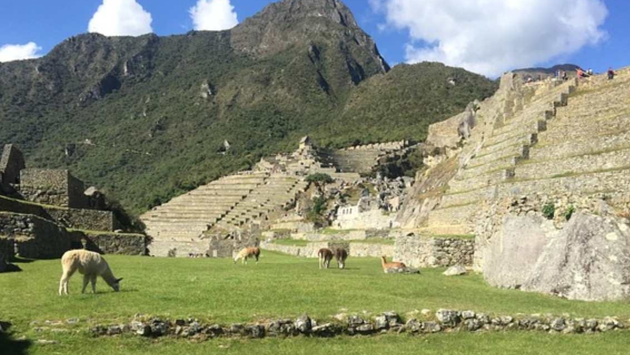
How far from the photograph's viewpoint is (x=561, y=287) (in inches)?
528

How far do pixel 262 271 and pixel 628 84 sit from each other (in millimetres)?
24598

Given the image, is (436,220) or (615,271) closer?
(615,271)

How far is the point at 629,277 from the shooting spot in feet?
42.2

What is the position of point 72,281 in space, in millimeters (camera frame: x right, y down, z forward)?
(-5805, 2478, 14075)

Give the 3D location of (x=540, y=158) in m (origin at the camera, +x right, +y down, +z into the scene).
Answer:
(11.28, -0.96, 29.68)

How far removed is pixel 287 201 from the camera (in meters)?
77.6

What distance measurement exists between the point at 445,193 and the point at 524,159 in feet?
28.4

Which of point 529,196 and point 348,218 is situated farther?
point 348,218

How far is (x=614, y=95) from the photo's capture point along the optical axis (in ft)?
104

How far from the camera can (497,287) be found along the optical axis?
15.4m

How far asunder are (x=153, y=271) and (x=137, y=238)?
12.8 m

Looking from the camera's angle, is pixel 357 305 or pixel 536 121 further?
pixel 536 121

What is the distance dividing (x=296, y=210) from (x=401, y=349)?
62.5m

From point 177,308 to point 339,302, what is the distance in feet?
10.2

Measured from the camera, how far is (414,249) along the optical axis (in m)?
23.0

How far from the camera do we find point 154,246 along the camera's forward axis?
184 ft

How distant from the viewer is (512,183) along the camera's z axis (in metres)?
26.9

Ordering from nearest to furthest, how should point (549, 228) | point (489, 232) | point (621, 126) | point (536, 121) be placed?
1. point (549, 228)
2. point (489, 232)
3. point (621, 126)
4. point (536, 121)

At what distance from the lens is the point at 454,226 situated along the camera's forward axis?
30194mm

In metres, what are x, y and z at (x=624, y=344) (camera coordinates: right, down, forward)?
(5.34, 2.89, 10.23)

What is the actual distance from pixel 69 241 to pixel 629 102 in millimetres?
27130

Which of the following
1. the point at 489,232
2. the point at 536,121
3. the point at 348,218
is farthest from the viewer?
the point at 348,218
